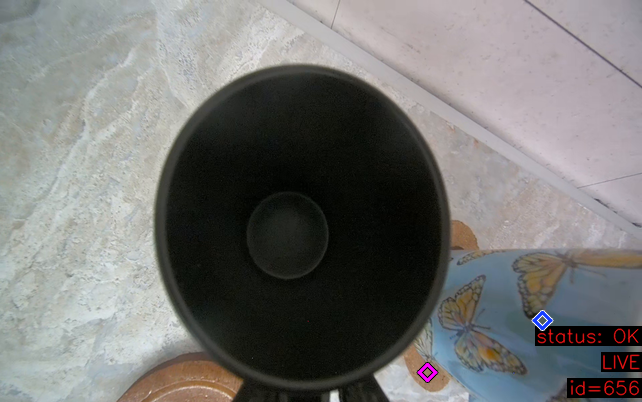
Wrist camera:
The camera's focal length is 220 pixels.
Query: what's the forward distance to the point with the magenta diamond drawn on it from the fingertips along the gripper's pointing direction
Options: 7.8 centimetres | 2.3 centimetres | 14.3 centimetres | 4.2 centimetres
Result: 4.2 centimetres
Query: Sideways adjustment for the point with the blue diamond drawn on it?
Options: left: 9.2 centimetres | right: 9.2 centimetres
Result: right: 9.2 centimetres
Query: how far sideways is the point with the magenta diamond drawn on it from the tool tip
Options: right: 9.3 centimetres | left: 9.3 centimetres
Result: right: 9.3 centimetres
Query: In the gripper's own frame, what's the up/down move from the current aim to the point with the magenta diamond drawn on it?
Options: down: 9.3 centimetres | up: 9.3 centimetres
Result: down: 9.3 centimetres
